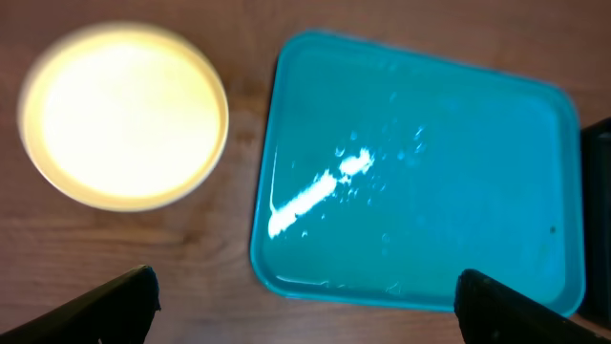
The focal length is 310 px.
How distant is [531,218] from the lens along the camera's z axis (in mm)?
400

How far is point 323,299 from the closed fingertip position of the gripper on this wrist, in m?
0.245

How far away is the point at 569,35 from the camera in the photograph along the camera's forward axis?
472 mm

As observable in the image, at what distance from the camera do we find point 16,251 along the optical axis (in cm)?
29.1

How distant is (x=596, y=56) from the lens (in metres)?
0.475

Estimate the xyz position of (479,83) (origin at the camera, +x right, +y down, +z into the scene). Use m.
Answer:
(0.233, -0.120, 0.416)

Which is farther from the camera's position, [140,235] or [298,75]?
[298,75]

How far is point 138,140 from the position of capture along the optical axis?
12.75 inches

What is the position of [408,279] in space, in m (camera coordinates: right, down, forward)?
(0.116, 0.122, 0.355)

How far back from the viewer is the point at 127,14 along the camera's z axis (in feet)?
1.149

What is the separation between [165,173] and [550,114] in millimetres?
510

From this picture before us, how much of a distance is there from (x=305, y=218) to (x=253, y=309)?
0.109 meters

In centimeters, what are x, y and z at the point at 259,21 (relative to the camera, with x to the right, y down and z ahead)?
(-5.8, -18.6, 37.9)

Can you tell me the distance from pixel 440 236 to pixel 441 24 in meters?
0.292

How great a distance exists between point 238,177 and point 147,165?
9.3 cm

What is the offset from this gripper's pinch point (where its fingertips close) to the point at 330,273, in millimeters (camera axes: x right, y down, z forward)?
(27, 77, 244)

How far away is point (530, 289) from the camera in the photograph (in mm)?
382

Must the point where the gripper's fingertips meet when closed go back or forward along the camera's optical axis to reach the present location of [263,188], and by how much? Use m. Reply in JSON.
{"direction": "forward", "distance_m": 0.236}

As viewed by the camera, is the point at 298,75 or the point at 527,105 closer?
the point at 298,75

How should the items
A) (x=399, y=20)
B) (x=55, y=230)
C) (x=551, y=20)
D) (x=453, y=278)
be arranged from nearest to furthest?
(x=55, y=230) < (x=453, y=278) < (x=399, y=20) < (x=551, y=20)

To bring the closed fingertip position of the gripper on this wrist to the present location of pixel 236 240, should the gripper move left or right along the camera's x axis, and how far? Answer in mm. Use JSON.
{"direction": "left", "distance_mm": 74}

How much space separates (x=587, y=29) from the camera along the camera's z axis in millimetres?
481

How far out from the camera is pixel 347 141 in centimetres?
37.0

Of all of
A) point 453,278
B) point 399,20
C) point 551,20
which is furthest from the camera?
point 551,20

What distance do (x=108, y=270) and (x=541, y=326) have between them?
0.347 meters

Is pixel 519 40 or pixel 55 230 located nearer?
pixel 55 230

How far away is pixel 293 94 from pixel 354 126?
0.083m
